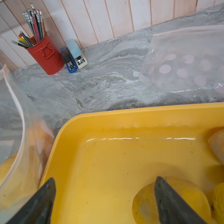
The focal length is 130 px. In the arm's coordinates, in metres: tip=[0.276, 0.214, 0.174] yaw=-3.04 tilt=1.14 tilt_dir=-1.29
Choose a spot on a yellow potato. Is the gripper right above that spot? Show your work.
Yellow potato: at (145, 206)
Spot straight below the gripper: (136, 199)
Offset right in the image ≈ 0.012 m
Offset up in the image ≈ -0.007 m
Image right, in the arm's axes = (cos(yaw), sin(yaw)) = (cos(-3.04), sin(-3.04)) = (-0.995, -0.101)
Image up, in the arm's axes = (-sin(yaw), cos(yaw)) = (0.101, -0.995)
Move = offset right × image right + offset up × image up = 0.012 × (-0.995, -0.101) + (-0.007) × (0.101, -0.995) = (-0.013, 0.006) m
Goal = tip + move = (0.276, 0.214) + (-0.013, 0.006) = (0.263, 0.220) m
Distance to move = √((-0.013)² + 0.006²) = 0.014 m
Lined up (within 0.02 m)? 0.014 < 0.02, so yes
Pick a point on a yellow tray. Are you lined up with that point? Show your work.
Yellow tray: at (169, 114)
Spot straight below the gripper: (136, 199)
Offset right in the image ≈ 0.071 m
Offset up in the image ≈ 0.110 m
Image right, in the arm's axes = (cos(yaw), sin(yaw)) = (cos(-3.04), sin(-3.04)) = (-0.995, -0.101)
Image up, in the arm's axes = (-sin(yaw), cos(yaw)) = (0.101, -0.995)
Move = offset right × image right + offset up × image up = 0.071 × (-0.995, -0.101) + 0.110 × (0.101, -0.995) = (-0.060, -0.117) m
Goal = tip + move = (0.276, 0.214) + (-0.060, -0.117) = (0.216, 0.097) m
Distance to move = √((-0.060)² + (-0.117)²) = 0.131 m
Lined up (within 0.02 m)? 0.131 ≥ 0.02, so no
